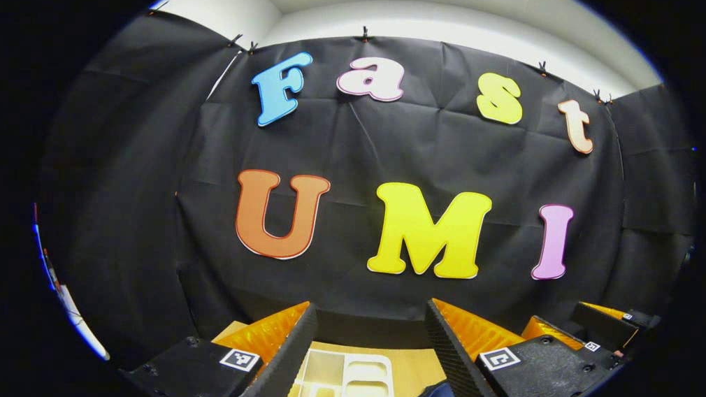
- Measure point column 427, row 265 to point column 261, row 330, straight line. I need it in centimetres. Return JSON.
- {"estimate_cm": 54.5}
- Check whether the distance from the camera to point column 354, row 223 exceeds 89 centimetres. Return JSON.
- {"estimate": false}
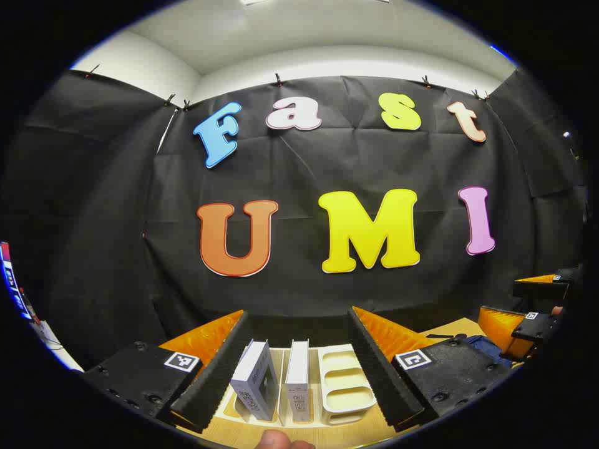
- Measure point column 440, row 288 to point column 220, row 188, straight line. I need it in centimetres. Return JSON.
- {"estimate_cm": 89.5}
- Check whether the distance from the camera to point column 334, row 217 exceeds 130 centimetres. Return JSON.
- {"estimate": false}
